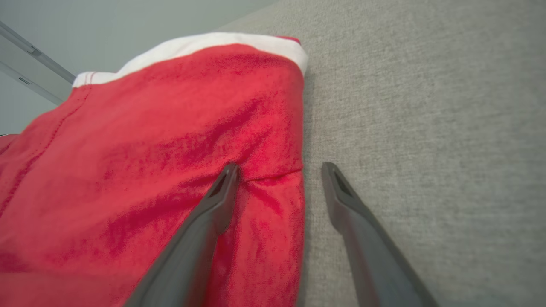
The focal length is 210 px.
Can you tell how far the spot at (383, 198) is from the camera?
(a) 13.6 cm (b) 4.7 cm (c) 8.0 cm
c

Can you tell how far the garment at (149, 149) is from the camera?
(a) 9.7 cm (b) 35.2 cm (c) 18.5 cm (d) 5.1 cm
a

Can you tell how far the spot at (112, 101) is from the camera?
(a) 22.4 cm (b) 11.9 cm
b

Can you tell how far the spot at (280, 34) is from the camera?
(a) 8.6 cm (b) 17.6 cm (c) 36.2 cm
b

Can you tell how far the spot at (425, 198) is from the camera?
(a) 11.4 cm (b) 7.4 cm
b

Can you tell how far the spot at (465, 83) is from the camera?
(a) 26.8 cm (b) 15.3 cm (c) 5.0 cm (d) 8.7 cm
d

